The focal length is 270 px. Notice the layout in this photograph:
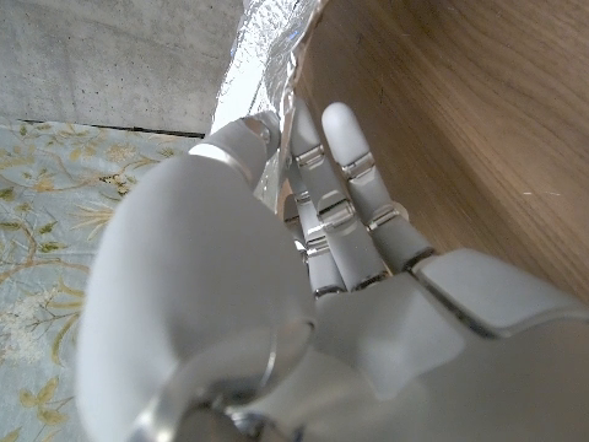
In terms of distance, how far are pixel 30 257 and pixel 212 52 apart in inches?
26.84

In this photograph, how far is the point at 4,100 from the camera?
0.795m

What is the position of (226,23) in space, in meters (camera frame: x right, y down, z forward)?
(-0.197, -0.522, 0.802)

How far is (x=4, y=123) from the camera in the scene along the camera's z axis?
0.690 metres

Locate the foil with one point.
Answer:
(274, 49)

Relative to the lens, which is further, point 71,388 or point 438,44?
point 71,388

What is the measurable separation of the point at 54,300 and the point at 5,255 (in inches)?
4.95

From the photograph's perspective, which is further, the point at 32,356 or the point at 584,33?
the point at 32,356

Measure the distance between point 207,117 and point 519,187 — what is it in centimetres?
96.2

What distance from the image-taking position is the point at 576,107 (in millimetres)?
202

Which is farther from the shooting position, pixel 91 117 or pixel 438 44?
pixel 91 117

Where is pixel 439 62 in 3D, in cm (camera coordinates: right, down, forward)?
(15.9, -16.0, 30.4)

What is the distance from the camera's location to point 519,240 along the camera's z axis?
0.230 metres

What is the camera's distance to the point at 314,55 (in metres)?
0.545

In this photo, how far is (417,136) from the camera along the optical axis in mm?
325

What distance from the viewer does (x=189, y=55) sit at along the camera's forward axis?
83.5 centimetres

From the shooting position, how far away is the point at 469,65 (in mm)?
274

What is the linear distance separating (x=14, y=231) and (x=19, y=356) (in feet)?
0.803
